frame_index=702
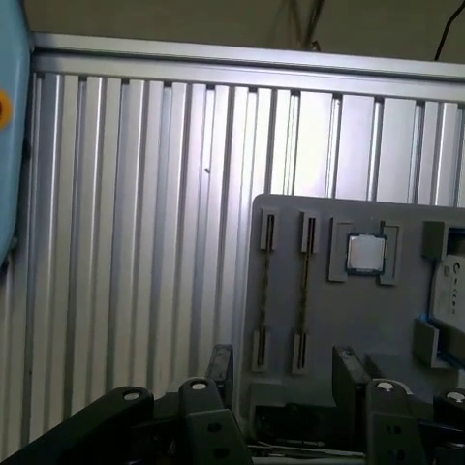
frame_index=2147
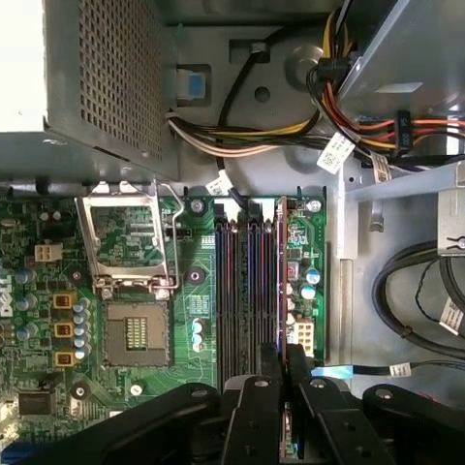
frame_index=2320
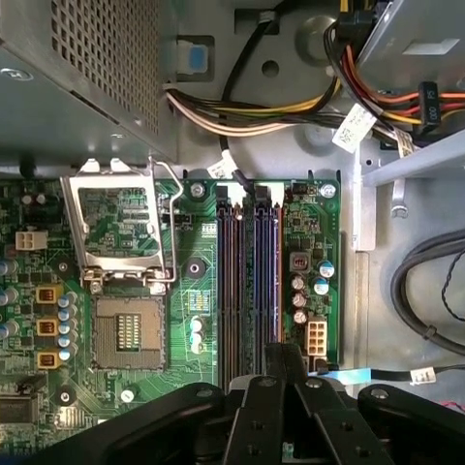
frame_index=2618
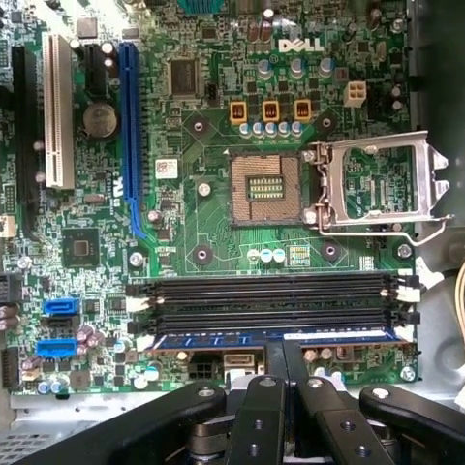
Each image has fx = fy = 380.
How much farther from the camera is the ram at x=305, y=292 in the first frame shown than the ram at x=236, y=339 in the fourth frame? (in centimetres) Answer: 14 centimetres
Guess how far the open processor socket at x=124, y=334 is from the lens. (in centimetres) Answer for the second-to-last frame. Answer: 22 centimetres
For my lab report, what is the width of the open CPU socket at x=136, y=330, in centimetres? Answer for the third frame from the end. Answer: 4 centimetres
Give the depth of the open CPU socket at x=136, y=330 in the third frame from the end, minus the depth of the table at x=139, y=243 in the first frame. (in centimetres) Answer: -12 centimetres
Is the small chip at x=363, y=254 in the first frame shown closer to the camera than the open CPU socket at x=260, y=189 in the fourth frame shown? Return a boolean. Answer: false
